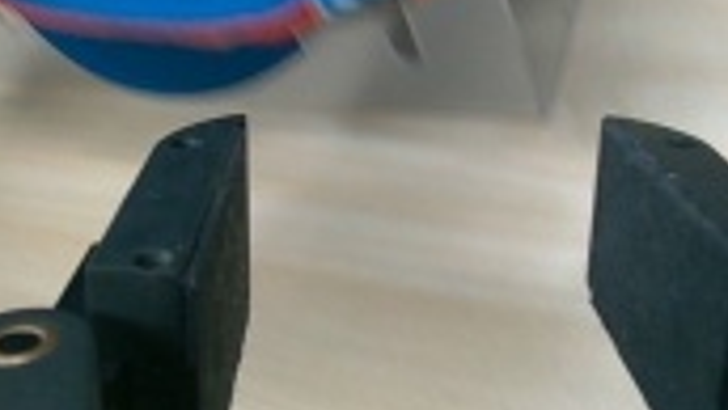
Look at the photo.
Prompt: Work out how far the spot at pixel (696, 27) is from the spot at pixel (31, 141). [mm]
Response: 241

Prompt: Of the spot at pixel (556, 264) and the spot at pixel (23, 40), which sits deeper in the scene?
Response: spot at pixel (23, 40)

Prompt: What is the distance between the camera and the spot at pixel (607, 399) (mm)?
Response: 231

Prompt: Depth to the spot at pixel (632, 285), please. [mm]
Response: 94

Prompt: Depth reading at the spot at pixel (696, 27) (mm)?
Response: 270

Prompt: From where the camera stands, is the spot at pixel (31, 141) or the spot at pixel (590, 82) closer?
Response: spot at pixel (590, 82)

